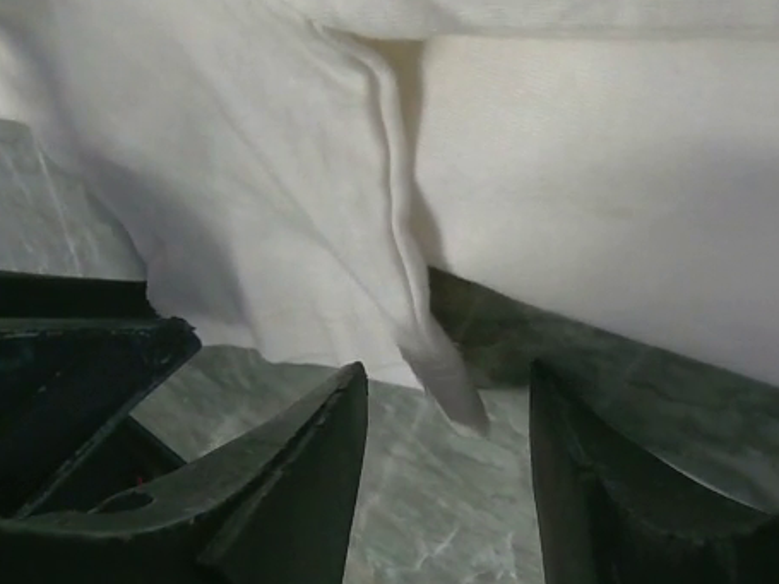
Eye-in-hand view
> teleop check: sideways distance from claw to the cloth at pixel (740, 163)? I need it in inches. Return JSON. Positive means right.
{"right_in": 1.7}
